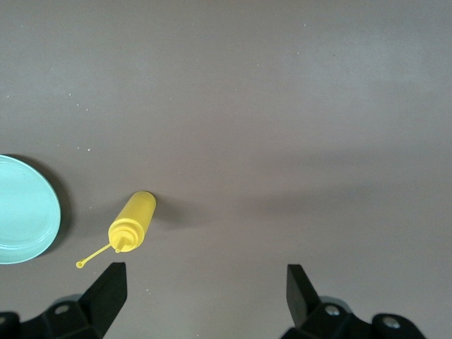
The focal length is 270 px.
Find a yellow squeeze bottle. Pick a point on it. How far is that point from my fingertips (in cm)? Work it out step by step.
Where the fingertips would meet: at (209, 270), depth ≈ 16.4 cm
Yellow squeeze bottle: at (128, 229), depth ≈ 36.1 cm
Ahead = object depth - fingertip depth = 36.1 - 16.4 = 19.7 cm
Right of the fingertips ≈ -12.1 cm
Down from the fingertips ≈ 1.9 cm
Straight-line distance = sqrt(ahead^2 + right^2 + down^2) = sqrt(19.7^2 + (-12.1)^2 + 1.9^2) = 23.2 cm
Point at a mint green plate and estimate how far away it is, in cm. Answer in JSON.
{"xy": [30, 213], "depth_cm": 48.8}
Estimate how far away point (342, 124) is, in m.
0.504
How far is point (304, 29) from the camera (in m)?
0.463
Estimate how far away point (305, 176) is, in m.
0.519
